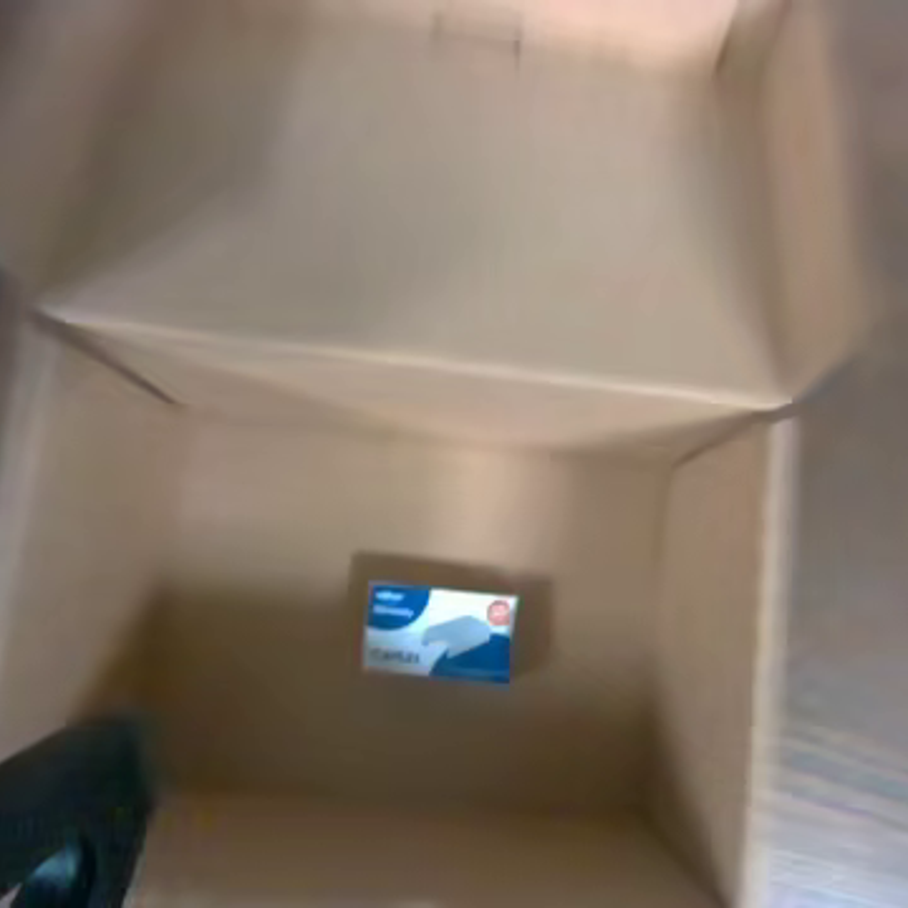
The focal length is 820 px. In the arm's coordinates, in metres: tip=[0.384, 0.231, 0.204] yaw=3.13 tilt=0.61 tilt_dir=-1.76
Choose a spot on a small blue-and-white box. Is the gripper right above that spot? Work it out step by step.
Small blue-and-white box: pixel (442, 629)
Where the gripper would land: (476, 642)
Gap right in the picture ≈ -0.012 m
Gap up in the picture ≈ 0.005 m
Picture right, in the arm's axes = (cos(yaw), sin(yaw)) = (cos(3.13), sin(3.13)) = (-1.000, 0.012)
Picture up, in the arm's axes = (-sin(yaw), cos(yaw)) = (-0.012, -1.000)
Move = gap right · picture right + gap up · picture up = -0.012 · (-1.000, 0.012) + 0.005 · (-0.012, -1.000) = (0.012, -0.005) m
Goal = tip + move = (0.384, 0.231) + (0.012, -0.005) = (0.396, 0.226) m
Length of the move = √(0.012² + (-0.005)²) = 0.013 m
Lined up (within 0.02 m)? 0.013 < 0.02, so yes
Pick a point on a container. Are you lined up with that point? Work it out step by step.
Container: pixel (424, 301)
Where the gripper would land: (476, 642)
Gap right in the picture ≈ -0.019 m
Gap up in the picture ≈ 0.098 m
Picture right, in the arm's axes = (cos(yaw), sin(yaw)) = (cos(3.13), sin(3.13)) = (-1.000, 0.012)
Picture up, in the arm's axes = (-sin(yaw), cos(yaw)) = (-0.012, -1.000)
Move = gap right · picture right + gap up · picture up = -0.019 · (-1.000, 0.012) + 0.098 · (-0.012, -1.000) = (0.018, -0.098) m
Goal = tip + move = (0.384, 0.231) + (0.018, -0.098) = (0.402, 0.133) m
Length of the move = √(0.018² + (-0.098)²) = 0.100 m
Lined up (within 0.02 m)? 0.100 ≥ 0.02, so no
